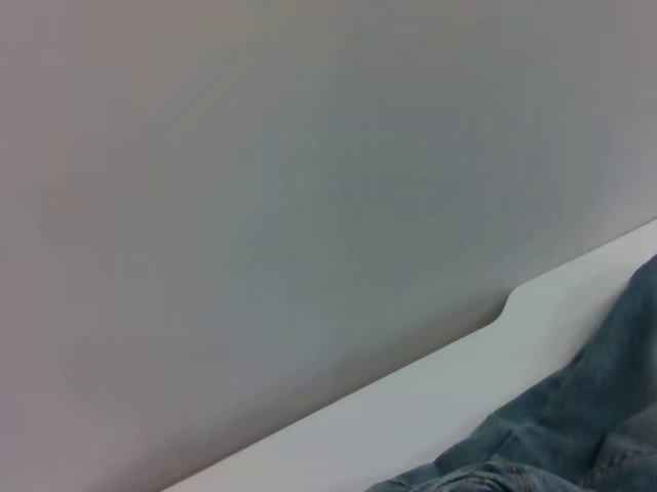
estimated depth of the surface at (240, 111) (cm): 32.7
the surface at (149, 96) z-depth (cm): 29.7
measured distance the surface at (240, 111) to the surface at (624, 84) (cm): 33.6
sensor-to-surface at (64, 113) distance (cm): 28.2
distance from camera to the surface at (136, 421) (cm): 41.0
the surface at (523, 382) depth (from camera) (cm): 49.2
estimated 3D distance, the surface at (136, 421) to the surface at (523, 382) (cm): 29.0
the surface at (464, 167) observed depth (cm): 45.3
